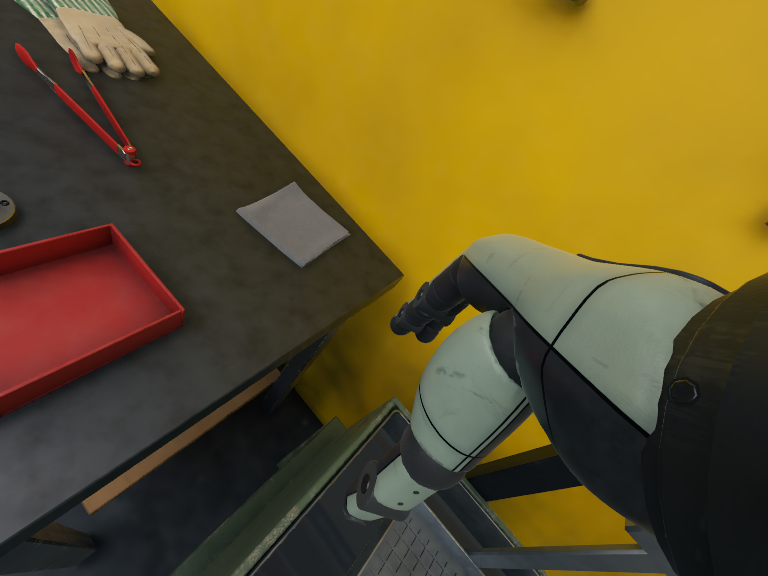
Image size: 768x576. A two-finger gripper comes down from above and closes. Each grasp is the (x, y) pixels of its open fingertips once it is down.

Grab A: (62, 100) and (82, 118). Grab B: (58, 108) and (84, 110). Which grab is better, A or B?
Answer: B

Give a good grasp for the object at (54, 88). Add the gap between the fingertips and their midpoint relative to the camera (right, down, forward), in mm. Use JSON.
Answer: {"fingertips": [[76, 130], [88, 109]], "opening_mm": 61, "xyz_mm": [-473, -264, 525]}

